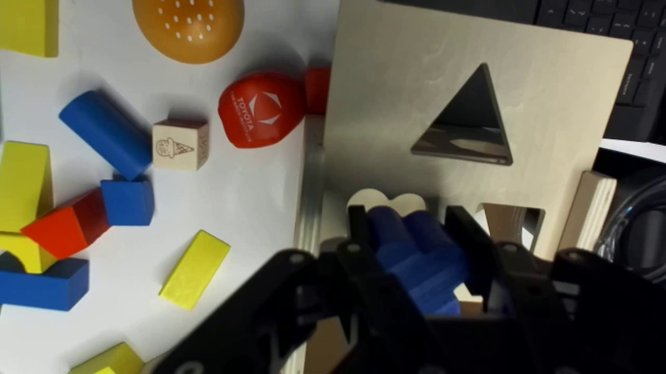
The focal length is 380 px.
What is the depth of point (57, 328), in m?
0.325
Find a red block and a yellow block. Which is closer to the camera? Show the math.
Red block: pixel (70, 227), depth ≈ 25.8 cm
Yellow block: pixel (193, 273), depth ≈ 30.4 cm
Depths: 25.8 < 30.4
Answer: red block
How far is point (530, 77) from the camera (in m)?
0.159
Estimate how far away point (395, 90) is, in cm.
15.4
